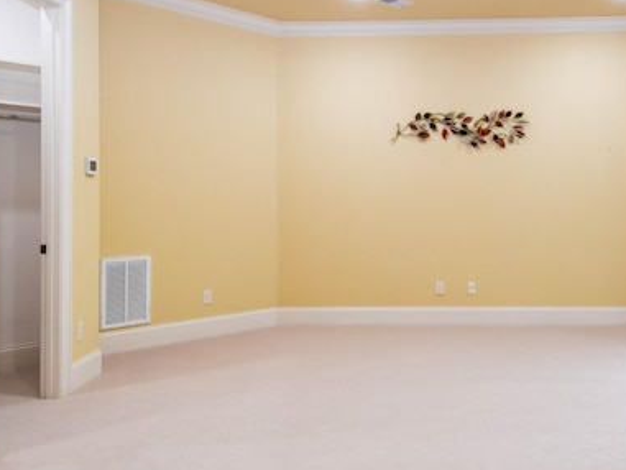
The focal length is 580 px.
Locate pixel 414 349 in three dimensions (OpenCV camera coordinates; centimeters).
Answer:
(85, 94, 480)

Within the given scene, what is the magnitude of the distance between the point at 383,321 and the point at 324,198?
4.46 ft

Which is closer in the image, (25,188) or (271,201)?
(25,188)

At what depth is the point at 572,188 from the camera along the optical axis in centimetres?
555

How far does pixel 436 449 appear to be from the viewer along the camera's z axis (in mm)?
2828

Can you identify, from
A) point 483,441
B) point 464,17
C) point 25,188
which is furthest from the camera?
point 464,17

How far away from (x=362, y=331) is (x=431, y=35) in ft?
9.81

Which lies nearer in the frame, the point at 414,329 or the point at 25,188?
the point at 25,188

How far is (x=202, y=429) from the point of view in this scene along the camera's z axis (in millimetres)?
3160

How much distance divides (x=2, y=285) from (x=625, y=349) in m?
4.89

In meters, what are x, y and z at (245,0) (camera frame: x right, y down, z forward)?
(-0.59, -2.08, 5.08)

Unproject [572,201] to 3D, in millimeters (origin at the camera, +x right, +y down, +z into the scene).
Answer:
(2561, -334, 5545)

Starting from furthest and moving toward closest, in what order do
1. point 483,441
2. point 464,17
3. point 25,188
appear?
point 464,17
point 25,188
point 483,441

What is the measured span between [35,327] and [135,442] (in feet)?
6.62

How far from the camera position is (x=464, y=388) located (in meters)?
3.74

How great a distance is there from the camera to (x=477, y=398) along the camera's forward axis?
11.7ft

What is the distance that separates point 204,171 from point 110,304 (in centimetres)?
140

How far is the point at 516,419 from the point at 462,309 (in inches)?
101

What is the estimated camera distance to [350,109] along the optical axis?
574 centimetres

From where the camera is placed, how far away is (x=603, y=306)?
555 cm

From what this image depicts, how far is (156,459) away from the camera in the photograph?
2813mm

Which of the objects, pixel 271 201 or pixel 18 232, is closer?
pixel 18 232

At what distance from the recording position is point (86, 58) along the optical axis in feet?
13.1
